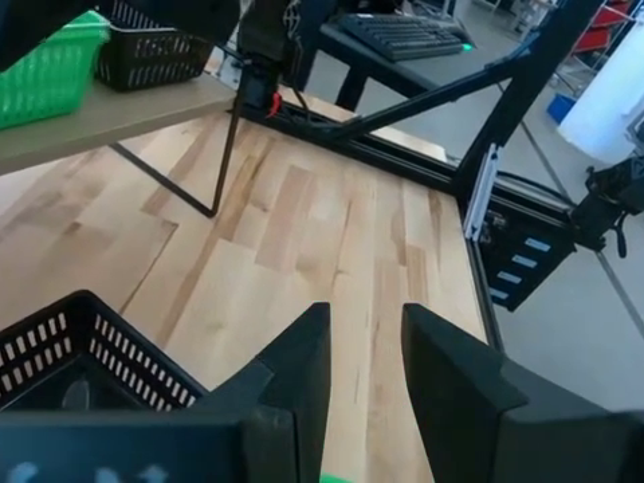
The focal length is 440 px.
Query: How far is the black basket at x=73, y=349 from the end effector fingertips?
1) 19.0 inches
2) 11.4 inches
Result: 2)
